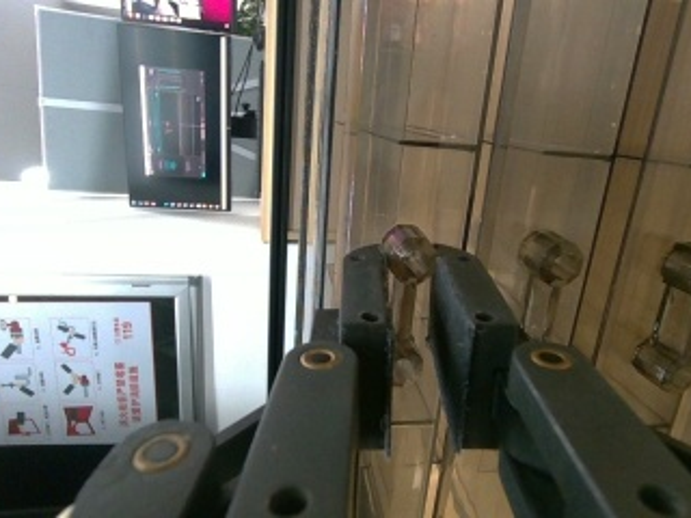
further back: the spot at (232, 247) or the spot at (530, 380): the spot at (232, 247)
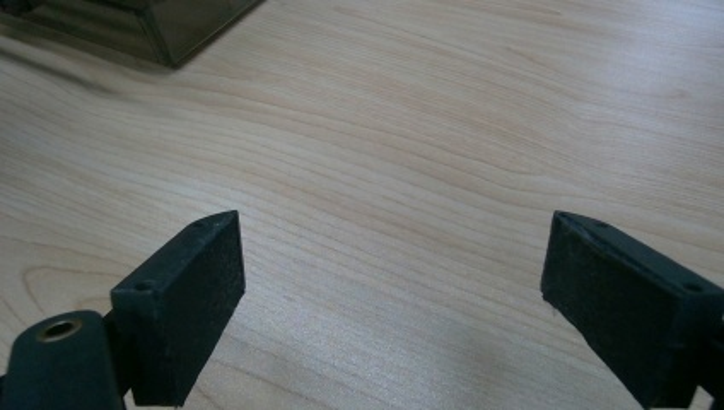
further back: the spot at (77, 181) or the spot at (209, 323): the spot at (77, 181)
